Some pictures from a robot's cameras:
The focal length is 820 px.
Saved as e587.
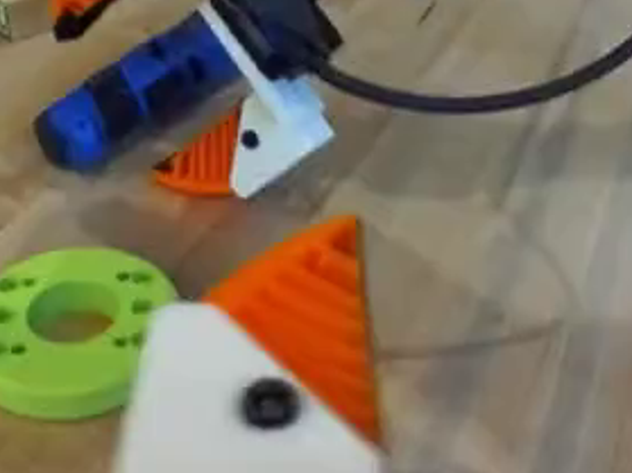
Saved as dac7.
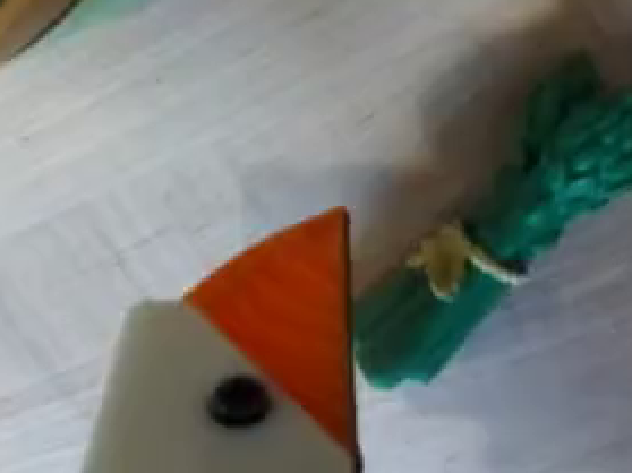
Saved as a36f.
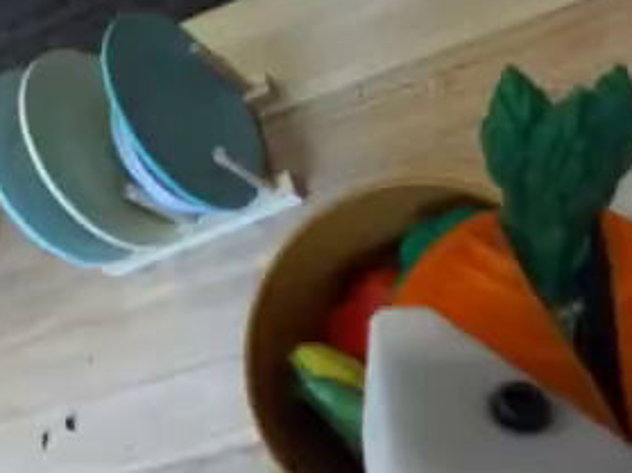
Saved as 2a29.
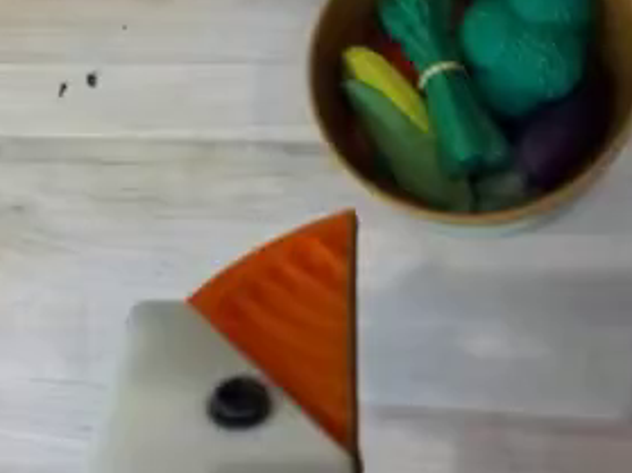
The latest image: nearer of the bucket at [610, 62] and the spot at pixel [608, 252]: The bucket at [610, 62]
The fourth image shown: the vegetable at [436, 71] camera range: 14 inches
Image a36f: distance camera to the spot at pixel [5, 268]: 21 inches
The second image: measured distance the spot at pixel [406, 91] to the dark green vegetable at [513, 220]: 2 inches
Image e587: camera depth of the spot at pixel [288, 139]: 16 inches
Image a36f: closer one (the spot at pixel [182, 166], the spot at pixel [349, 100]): The spot at pixel [182, 166]
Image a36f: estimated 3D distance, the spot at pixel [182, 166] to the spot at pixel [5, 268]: 8 inches
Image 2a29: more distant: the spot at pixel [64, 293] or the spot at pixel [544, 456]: The spot at pixel [64, 293]
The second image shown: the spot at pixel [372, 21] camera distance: 8 inches
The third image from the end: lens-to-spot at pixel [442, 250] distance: 8 inches
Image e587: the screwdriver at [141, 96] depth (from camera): 19 inches
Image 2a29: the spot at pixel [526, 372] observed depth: 16 inches
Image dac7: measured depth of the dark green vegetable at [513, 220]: 8 inches
